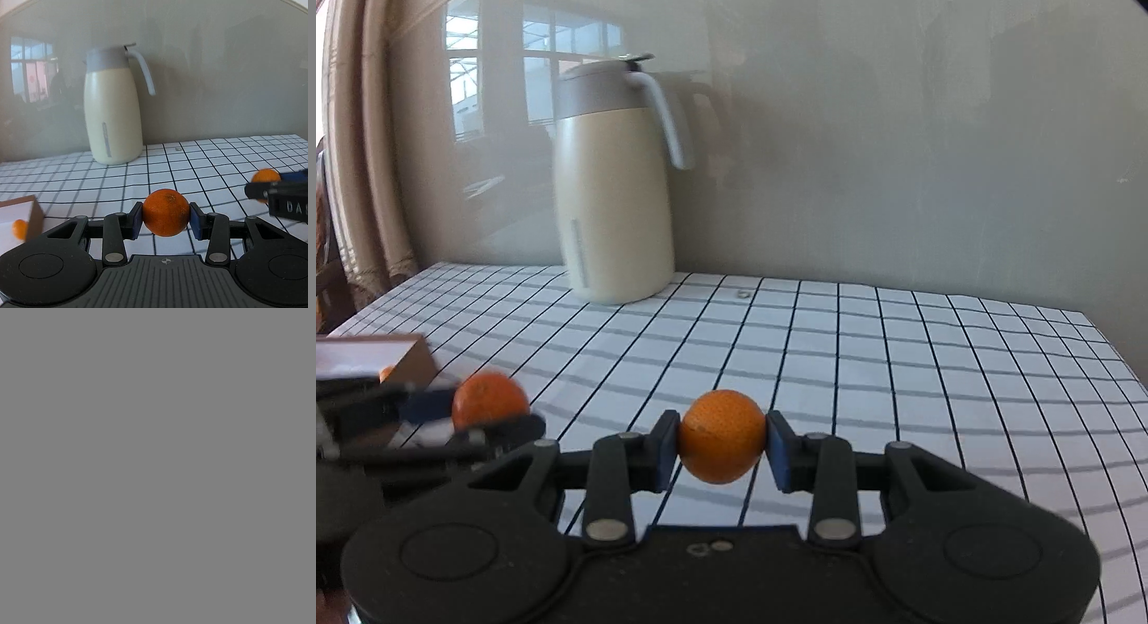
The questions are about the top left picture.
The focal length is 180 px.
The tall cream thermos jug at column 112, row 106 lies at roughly 0.36 m from the camera.
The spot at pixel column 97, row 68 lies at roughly 0.33 m from the camera.
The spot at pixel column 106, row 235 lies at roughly 0.08 m from the camera.
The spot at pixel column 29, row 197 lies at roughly 0.23 m from the camera.
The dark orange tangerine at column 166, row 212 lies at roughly 0.12 m from the camera.
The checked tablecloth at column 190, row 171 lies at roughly 0.36 m from the camera.
